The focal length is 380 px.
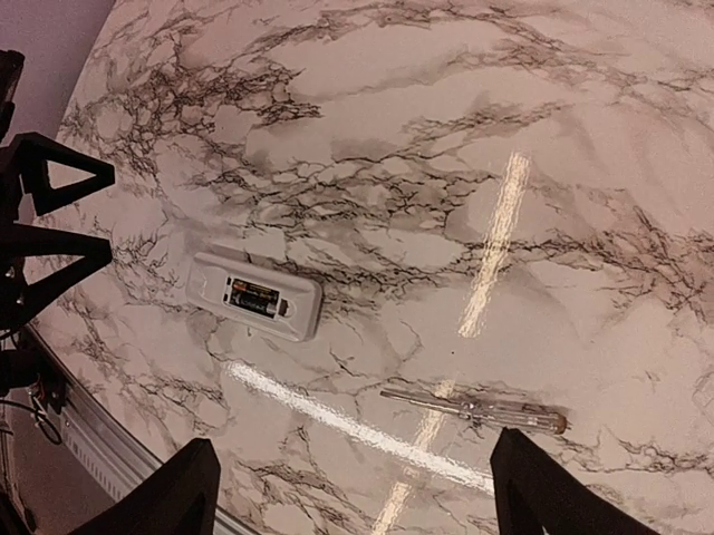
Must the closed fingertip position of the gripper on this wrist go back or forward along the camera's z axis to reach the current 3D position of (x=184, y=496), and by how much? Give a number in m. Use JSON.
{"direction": "back", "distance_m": 0.023}

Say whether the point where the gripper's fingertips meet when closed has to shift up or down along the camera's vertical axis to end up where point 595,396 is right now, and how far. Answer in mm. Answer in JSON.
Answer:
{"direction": "down", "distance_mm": 37}

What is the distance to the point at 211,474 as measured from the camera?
0.088m

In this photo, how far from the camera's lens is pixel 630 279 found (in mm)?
210

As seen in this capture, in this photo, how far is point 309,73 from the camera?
31.9 cm

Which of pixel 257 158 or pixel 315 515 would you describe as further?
pixel 257 158

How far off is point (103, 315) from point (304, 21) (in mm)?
406

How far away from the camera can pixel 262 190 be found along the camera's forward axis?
1.064 feet

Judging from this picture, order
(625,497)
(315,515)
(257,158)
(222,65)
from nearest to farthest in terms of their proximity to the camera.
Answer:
(625,497) → (315,515) → (257,158) → (222,65)

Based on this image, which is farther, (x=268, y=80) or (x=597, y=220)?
(x=268, y=80)

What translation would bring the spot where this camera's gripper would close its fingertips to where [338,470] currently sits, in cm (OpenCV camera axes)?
(-1.0, 11.3, 18.2)

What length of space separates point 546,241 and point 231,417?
295 millimetres

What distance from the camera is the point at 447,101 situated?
26.9 cm

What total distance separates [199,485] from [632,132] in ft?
1.029

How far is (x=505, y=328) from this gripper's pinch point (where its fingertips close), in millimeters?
180

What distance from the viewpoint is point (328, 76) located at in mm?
311

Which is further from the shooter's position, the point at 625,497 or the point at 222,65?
the point at 222,65

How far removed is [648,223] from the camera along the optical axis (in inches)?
8.14

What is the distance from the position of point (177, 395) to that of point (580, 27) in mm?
495

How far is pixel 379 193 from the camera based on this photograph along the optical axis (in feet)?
0.930

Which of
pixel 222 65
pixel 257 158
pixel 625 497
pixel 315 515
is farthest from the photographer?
pixel 222 65

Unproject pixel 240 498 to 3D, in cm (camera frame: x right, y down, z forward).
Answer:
(-10.2, 22.2, 30.9)

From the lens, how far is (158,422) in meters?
0.355

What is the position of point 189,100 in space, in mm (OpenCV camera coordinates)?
(-177, -183, 378)

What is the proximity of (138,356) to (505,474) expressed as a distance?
0.398 meters

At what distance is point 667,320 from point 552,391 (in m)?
0.096

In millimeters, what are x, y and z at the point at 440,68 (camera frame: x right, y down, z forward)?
(73, -156, 273)
